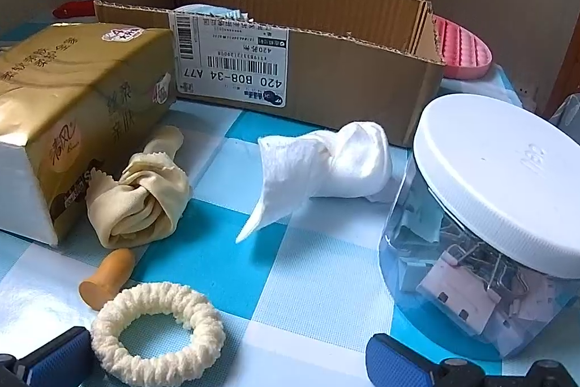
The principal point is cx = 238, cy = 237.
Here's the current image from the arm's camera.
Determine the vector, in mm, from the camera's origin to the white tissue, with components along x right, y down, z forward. (55, -36, 193)
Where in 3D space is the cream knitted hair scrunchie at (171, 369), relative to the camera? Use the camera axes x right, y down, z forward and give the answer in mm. (-20, 43, 135)
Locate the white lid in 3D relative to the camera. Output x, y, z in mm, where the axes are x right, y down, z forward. (94, -24, 124)
